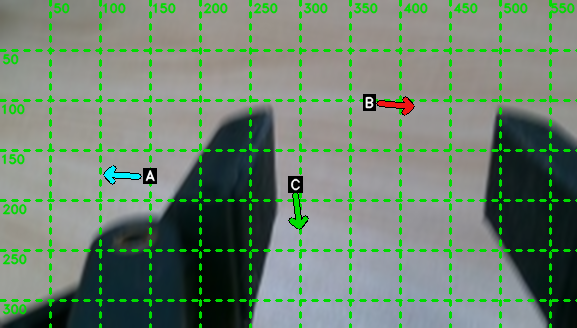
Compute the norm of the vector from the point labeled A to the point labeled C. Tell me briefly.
Roughly 7 cm in a straight line.
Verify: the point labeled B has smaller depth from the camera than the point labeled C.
No.
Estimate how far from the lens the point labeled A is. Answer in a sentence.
Its depth is about 19 cm.
